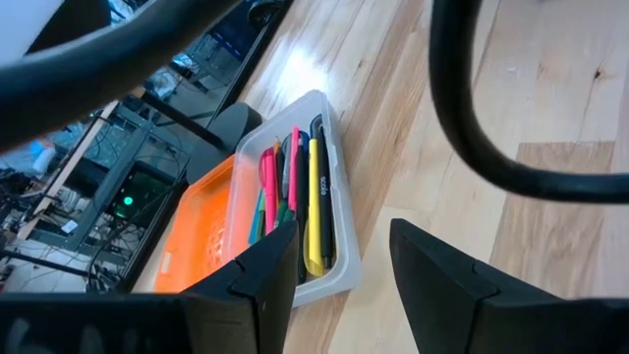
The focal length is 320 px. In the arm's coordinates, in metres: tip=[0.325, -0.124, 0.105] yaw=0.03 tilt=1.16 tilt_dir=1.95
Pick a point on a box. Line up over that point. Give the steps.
Box: pixel (341, 278)
Going straight down, the gripper lands at: (463, 316)
Gap right in the image ≈ -0.064 m
Gap up in the image ≈ 0.031 m
Image right, in the arm's axes = (cos(yaw), sin(yaw)) = (cos(0.03), sin(0.03)) = (1.000, 0.030)
Image up, in the arm's axes = (-sin(yaw), cos(yaw)) = (-0.030, 1.000)
Move = gap right · image right + gap up · image up = -0.064 · (1.000, 0.030) + 0.031 · (-0.030, 1.000) = (-0.065, 0.029) m
Goal = tip + move = (0.325, -0.124) + (-0.065, 0.029) = (0.260, -0.095) m
Length of the move = √((-0.065)² + 0.029²) = 0.071 m
Lined up already (within 0.02 m)? 0.071 ≥ 0.02, so no
